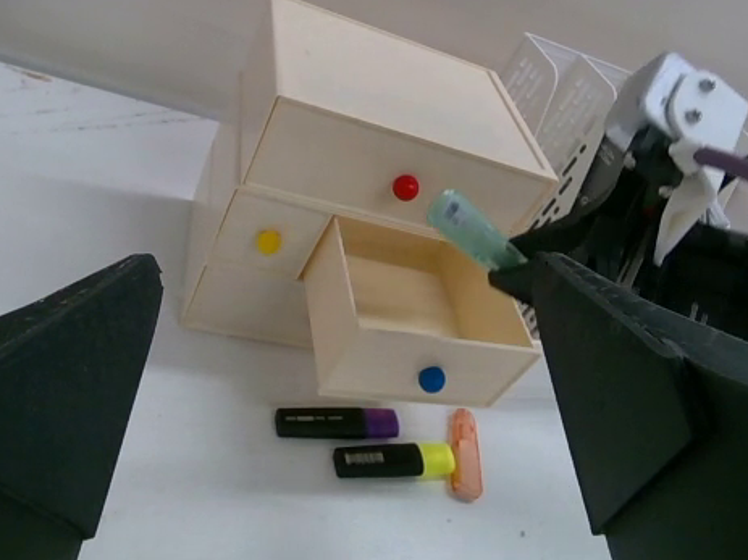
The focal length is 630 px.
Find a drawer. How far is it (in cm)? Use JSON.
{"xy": [399, 305], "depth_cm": 53.4}
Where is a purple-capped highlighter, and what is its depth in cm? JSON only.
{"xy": [299, 422], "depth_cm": 49.6}
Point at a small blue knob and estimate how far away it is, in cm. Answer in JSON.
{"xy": [432, 378], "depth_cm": 44.2}
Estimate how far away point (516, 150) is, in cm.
49.1
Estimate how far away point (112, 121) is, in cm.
69.5
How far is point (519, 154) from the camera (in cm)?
48.8
